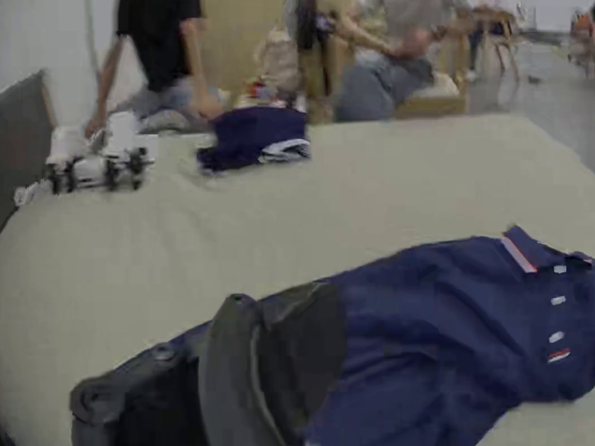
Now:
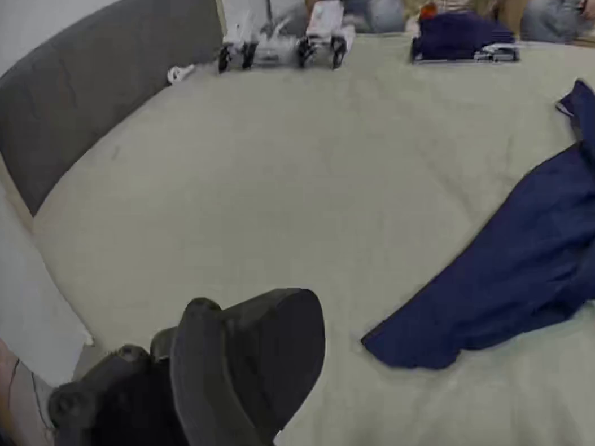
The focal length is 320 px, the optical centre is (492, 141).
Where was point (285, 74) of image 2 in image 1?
[96, 199]
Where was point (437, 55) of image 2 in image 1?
[222, 165]
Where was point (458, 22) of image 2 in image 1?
[250, 120]
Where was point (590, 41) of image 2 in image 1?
[415, 105]
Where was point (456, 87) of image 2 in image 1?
[227, 212]
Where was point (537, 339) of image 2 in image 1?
out of view
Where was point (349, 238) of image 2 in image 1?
out of view
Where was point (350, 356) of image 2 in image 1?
out of view
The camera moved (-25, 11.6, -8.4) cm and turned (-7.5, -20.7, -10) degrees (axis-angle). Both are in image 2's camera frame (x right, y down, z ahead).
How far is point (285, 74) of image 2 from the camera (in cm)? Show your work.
In image 1: (96, 199)
Lens distortion: too large to triangulate
Depth by eye ≈ 81.5 cm
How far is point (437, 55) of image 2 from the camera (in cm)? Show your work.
In image 1: (222, 165)
Lens distortion: too large to triangulate
Depth by eye ≈ 89.1 cm
